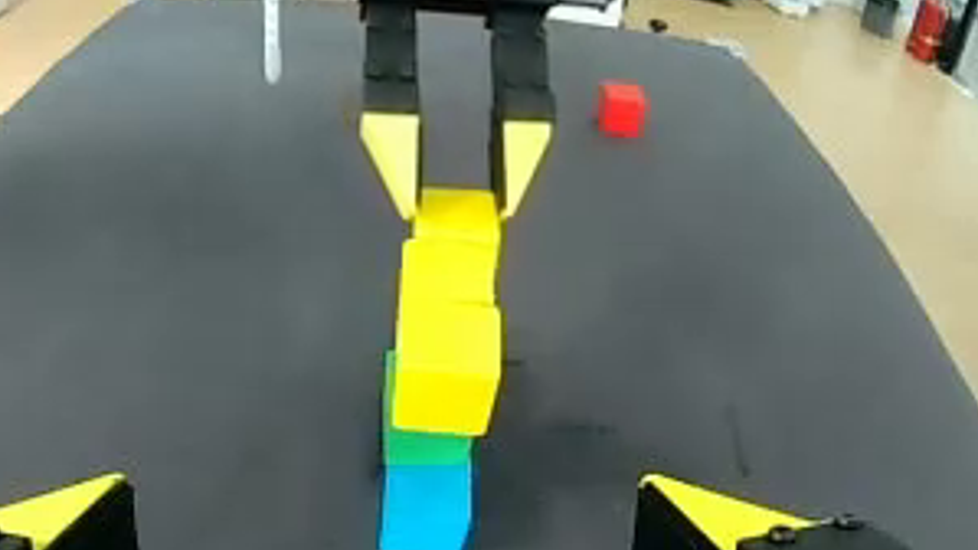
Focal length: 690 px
Question: Would nudging the red cube at (626,103) leftward in the camera's view give it more room from the small solid green cube at (400,446)?
Answer: No.

Question: Scrolling through this picture from its upper end, which of the small solid green cube at (400,446) or the yellow cube at (449,342) do you come across first?
Answer: The yellow cube.

Question: Keeping the red cube at (626,103) visible while masking the small solid green cube at (400,446), from which side of the image should a card slide in: right or left?
Answer: Left.

Question: Turn the image upside down: which of the red cube at (626,103) or the small solid green cube at (400,446) would now appear higher?
Answer: The small solid green cube.

Question: If the gripper always grabs whichever remaining object is closest to the camera, would it grab the red cube at (626,103) later than the small solid green cube at (400,446)?
Answer: Yes.

